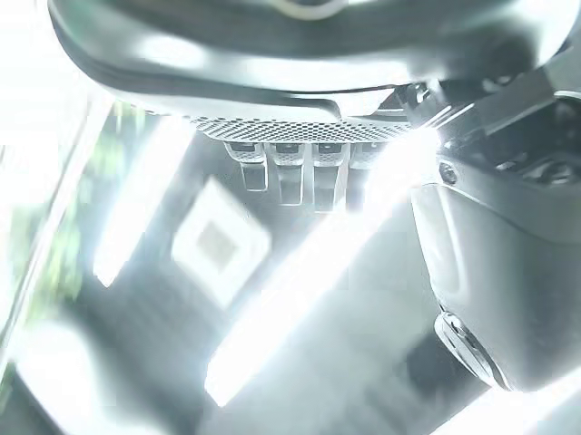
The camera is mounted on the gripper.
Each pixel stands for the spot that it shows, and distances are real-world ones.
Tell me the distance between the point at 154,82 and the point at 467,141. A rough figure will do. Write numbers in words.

six centimetres

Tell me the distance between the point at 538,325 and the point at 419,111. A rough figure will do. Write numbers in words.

six centimetres

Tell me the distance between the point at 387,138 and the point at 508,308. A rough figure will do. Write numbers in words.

six centimetres

